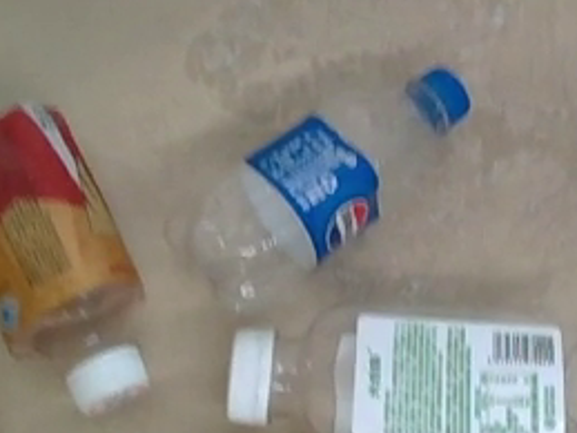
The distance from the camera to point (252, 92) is 46.5 cm.
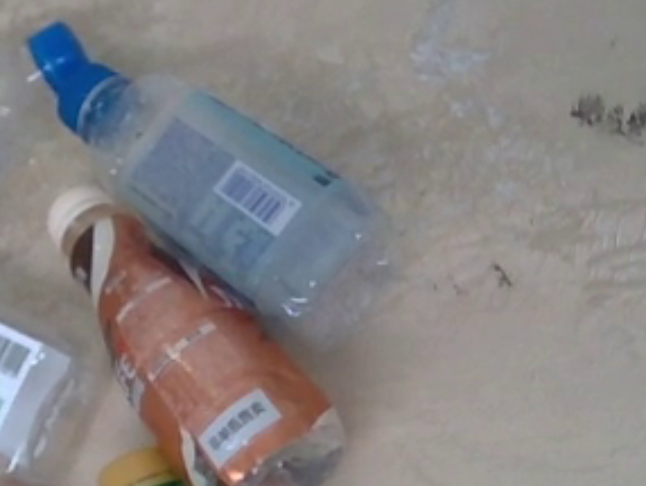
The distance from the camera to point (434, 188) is 37.2 cm.
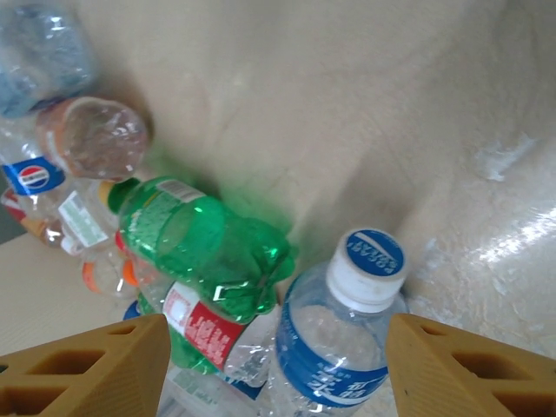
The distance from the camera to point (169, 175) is 27.1 cm.
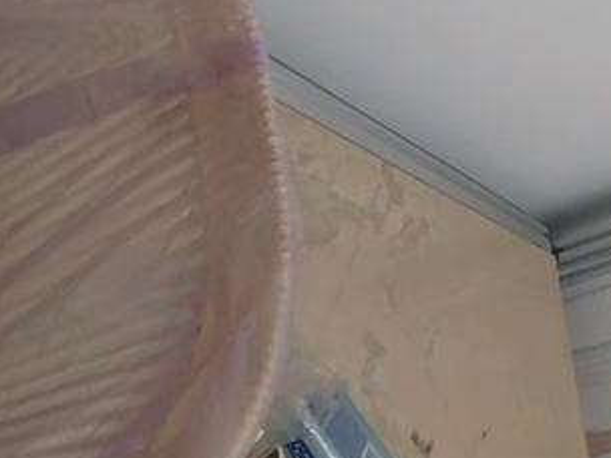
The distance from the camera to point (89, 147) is 20.6 cm.
